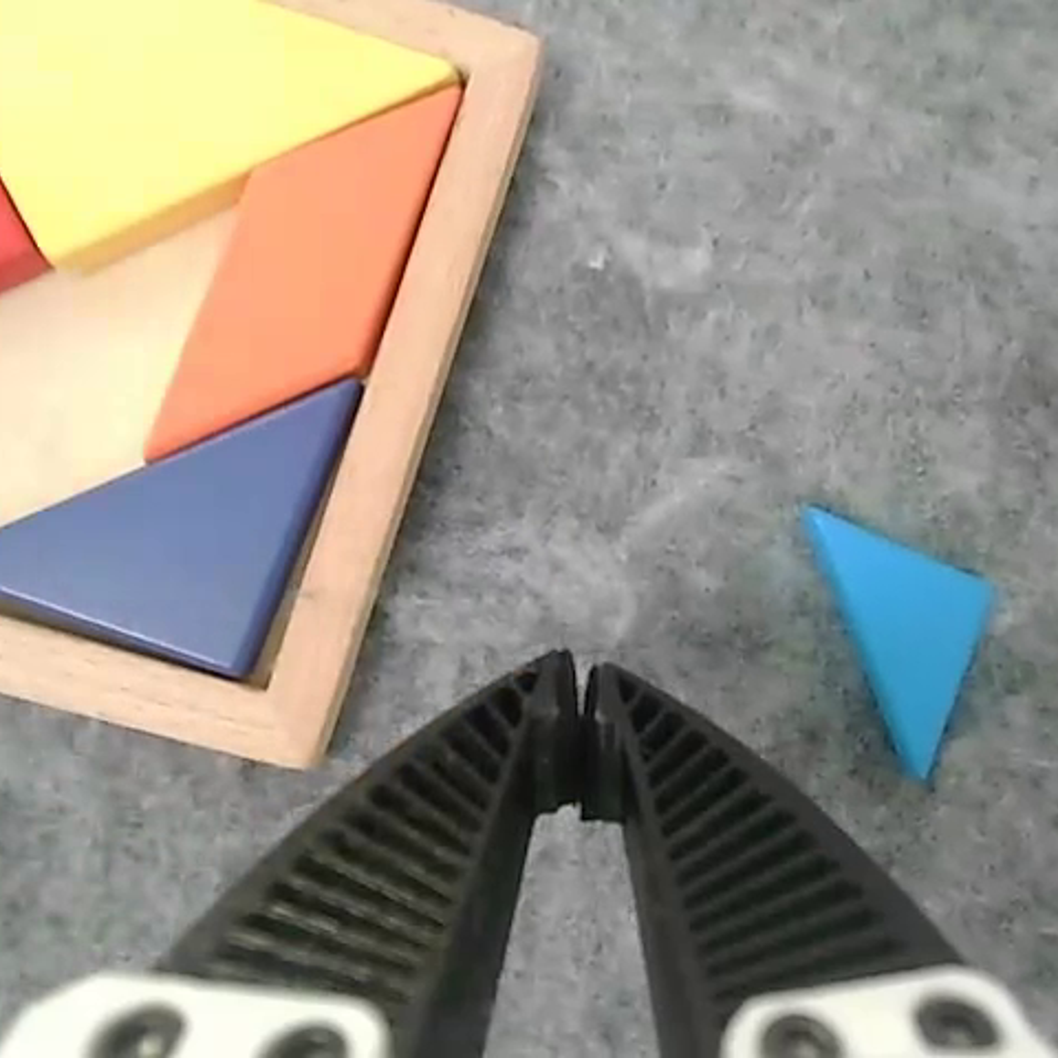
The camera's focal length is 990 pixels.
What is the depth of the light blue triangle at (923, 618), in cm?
16.9
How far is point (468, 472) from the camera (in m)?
0.163
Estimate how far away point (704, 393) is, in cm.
16.9
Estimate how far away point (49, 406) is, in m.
0.153
